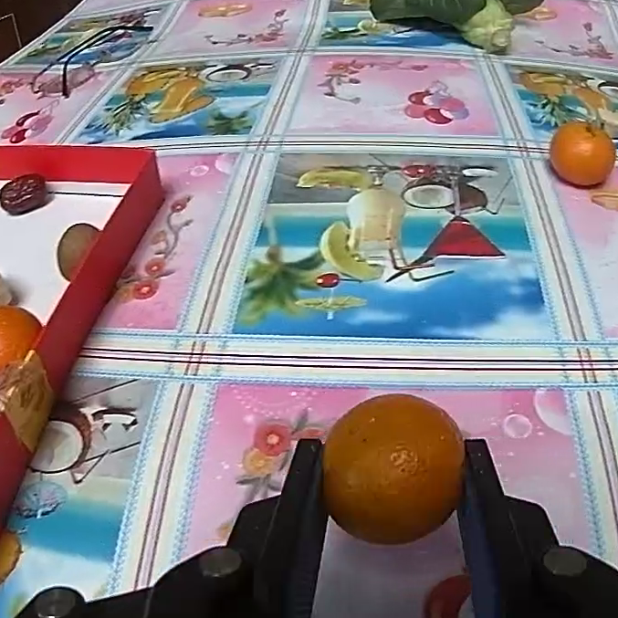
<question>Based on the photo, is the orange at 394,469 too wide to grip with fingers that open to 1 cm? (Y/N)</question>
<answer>Y</answer>
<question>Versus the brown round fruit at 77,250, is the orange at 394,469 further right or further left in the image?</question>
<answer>Right</answer>
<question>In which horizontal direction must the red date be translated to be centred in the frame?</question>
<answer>Right</answer>
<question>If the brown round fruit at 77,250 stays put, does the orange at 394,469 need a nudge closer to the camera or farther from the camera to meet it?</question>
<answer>Farther</answer>
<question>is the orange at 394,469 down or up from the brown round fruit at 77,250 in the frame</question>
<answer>Down</answer>
